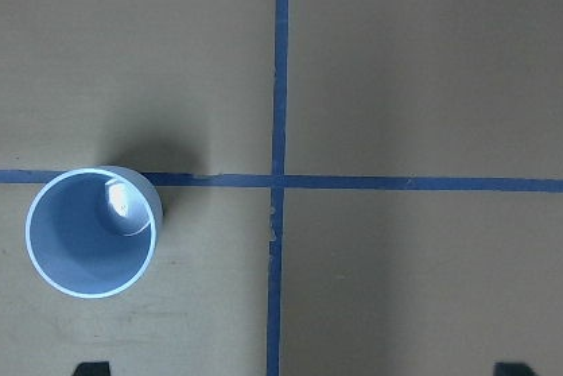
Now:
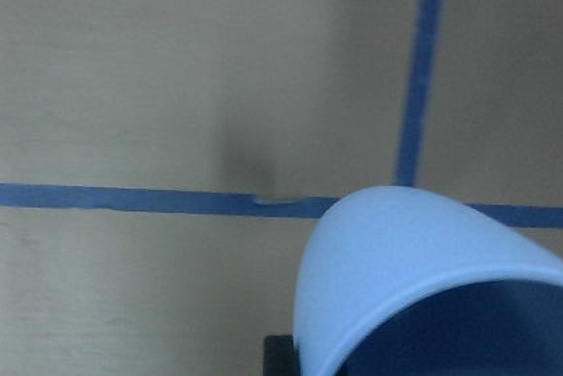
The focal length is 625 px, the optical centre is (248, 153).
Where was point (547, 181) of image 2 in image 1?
[360, 158]
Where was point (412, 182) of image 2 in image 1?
[283, 165]
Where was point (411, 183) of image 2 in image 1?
[282, 166]
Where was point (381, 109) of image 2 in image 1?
[260, 121]
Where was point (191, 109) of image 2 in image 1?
[155, 126]
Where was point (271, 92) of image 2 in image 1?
[198, 114]
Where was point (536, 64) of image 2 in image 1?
[346, 92]
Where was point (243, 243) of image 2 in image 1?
[187, 200]
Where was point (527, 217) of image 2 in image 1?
[350, 180]
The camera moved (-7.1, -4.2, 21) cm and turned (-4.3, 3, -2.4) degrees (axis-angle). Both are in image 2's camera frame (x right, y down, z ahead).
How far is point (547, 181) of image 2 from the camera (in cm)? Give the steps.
Match in image 1: (360, 158)
Lens distortion: small
With the camera's turn undone = (360, 158) rotated by (4.3, -3, 2.4) degrees = (327, 115)
Disparity in x = 327 - 547 = -220 px
Pixels from centre = 327 - 248 = 79 px
Depth = (focal length * move right - pixels from centre * move ahead) / disparity = (625 * (-7.1) - 79 * 21) / (-220) = (-4437.5 - 1659) / (-220) = -6096.5 / (-220) = 27.7 cm
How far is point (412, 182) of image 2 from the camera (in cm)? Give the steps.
Match in image 1: (283, 165)
Lens distortion: small
With the camera's turn undone = (283, 165) rotated by (4.3, -3, 2.4) degrees = (251, 119)
Disparity in x = 251 - 412 = -161 px
Pixels from centre = 251 - 248 = 3 px
Depth = (focal length * move right - pixels from centre * move ahead) / disparity = (625 * (-7.1) - 3 * 21) / (-161) = (-4437.5 - 63) / (-161) = -4500.5 / (-161) = 28.0 cm
